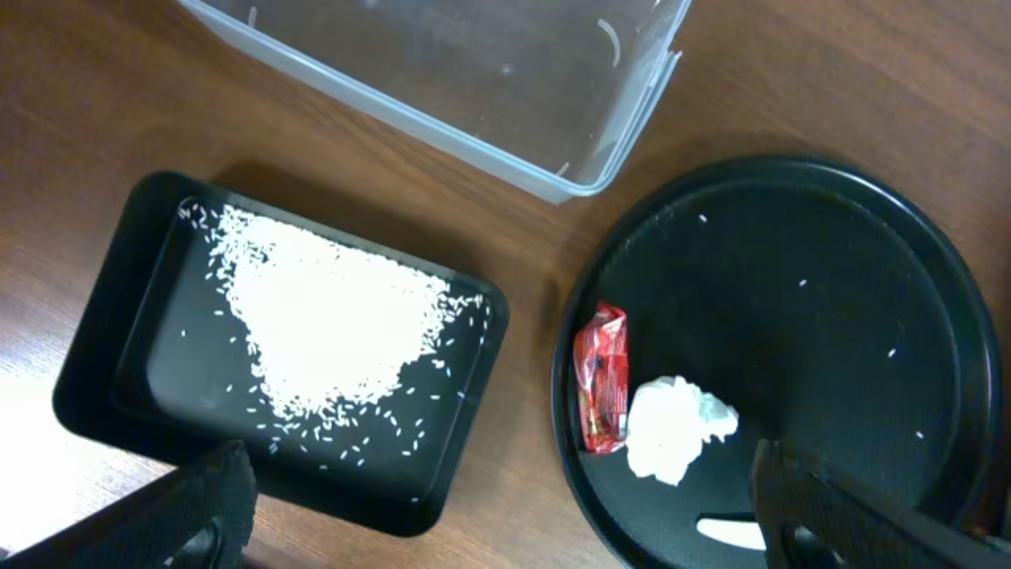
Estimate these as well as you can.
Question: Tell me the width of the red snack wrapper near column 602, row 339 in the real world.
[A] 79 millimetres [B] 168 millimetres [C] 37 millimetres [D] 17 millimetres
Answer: C

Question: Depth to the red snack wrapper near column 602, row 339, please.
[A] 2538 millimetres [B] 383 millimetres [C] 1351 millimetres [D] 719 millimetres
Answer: B

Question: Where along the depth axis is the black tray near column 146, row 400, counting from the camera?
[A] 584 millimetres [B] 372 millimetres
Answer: B

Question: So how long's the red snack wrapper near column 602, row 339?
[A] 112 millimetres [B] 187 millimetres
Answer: A

